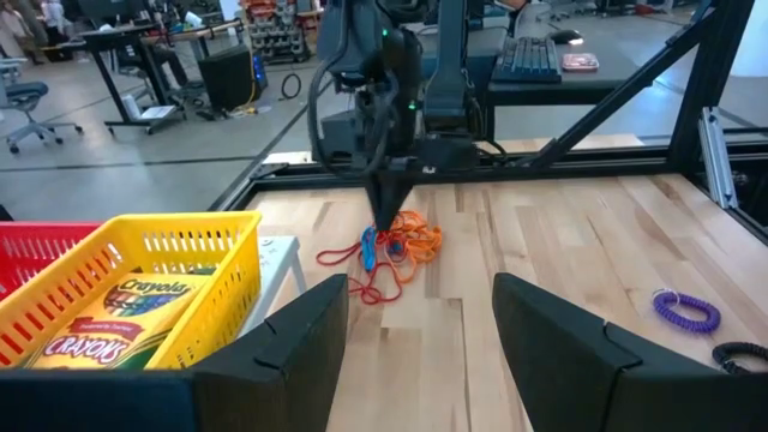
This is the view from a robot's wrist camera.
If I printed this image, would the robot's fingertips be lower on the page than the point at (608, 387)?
No.

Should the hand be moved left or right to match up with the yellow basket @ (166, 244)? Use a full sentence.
To grasp the yellow basket @ (166, 244), the jaws have to slide left.

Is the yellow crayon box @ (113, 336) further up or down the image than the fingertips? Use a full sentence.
In the image, the yellow crayon box @ (113, 336) appears further down.

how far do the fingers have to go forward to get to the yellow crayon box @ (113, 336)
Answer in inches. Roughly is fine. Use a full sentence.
The fingertips would draw even with the yellow crayon box @ (113, 336) after a forward move of 3in.

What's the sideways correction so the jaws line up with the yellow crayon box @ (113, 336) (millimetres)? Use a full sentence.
Compared with the fingertips, the yellow crayon box @ (113, 336) sits off to the side by 152mm left.

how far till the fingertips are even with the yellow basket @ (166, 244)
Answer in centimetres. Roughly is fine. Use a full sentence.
Looking down the gripper's axis, the fingertips are behind the yellow basket @ (166, 244) by 15cm.

